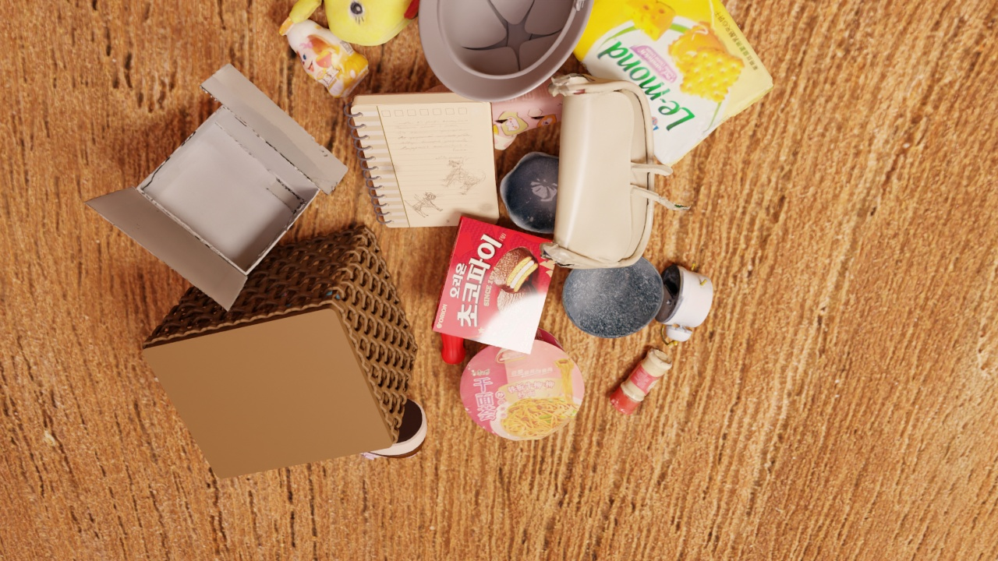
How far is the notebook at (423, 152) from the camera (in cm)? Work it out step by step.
Endpoints: (359, 160), (494, 160)
Physical size ≈ 16.8 cm
Size in the image = 494 − 359 = 135 px
Focal length ≈ 720 px
Depth = focal length × physical size ÷ size in the image = 720 × 16.8 ÷ 135 = 89.6 cm
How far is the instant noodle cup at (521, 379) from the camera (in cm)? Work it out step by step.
Endpoints: (459, 385), (584, 385)
Physical size ≈ 18.4 cm
Size in the image = 584 − 459 = 125 px
Depth = focal length × physical size ÷ size in the image = 720 × 18.4 ÷ 125 = 106.0 cm
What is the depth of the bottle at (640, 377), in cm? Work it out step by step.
Endpoints: (664, 352), (616, 409)
Physical size ≈ 11.2 cm
Size in the image = √((664 − 616)² + (409 − 352)²) = 75 px
Depth = focal length × physical size ÷ size in the image = 720 × 11.2 ÷ 75 = 107.5 cm
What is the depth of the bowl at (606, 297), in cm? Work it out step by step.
Endpoints: (562, 297), (663, 297)
Physical size ≈ 14.0 cm
Size in the image = 663 − 562 = 101 px
Depth = focal length × physical size ÷ size in the image = 720 × 14.0 ÷ 101 = 99.8 cm
